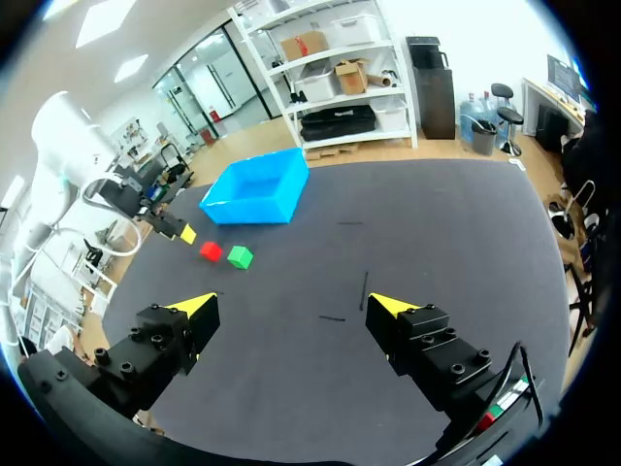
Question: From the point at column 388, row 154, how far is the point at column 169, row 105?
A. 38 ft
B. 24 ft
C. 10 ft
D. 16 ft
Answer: D. 16 ft

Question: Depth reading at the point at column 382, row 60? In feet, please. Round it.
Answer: 4 ft

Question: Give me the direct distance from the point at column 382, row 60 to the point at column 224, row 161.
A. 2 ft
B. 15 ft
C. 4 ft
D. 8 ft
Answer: D. 8 ft

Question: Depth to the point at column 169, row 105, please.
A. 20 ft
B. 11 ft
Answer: B. 11 ft

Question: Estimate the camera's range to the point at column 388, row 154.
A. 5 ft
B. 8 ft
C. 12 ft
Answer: A. 5 ft

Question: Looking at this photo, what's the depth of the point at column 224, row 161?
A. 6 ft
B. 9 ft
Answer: B. 9 ft

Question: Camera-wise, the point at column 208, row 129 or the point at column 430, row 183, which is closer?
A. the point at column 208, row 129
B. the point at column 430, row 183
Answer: B. the point at column 430, row 183

